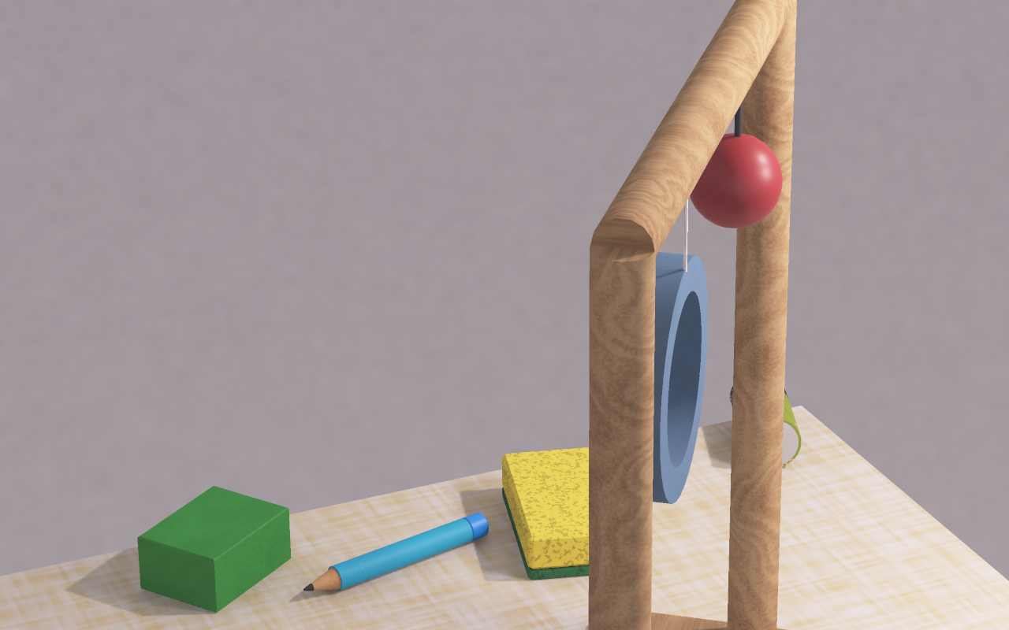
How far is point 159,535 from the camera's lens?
164.3cm

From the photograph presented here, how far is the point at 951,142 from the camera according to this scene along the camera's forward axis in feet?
15.588

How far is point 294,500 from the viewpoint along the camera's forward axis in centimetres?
373.3

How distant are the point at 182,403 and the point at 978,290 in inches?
43.49

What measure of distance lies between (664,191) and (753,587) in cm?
40.0

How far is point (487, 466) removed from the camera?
12.492ft

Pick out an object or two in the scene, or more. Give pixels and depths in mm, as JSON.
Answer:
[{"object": "marker", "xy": [401, 554], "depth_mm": 1666}]

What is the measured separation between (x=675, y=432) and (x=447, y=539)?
346mm

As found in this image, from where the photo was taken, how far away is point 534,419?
392.2cm

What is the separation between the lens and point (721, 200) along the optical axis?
1.383 metres

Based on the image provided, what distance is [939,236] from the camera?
442.9 cm

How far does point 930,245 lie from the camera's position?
173.30 inches

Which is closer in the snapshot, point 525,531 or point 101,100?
point 525,531

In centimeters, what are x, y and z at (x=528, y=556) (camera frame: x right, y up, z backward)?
(1.3, -12.8, -165.5)

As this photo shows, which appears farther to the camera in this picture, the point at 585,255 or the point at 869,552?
the point at 585,255

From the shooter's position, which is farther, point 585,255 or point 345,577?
point 585,255

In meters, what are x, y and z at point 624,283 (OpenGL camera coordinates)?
(0.045, 0.012, -1.170)

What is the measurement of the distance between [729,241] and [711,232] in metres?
0.039
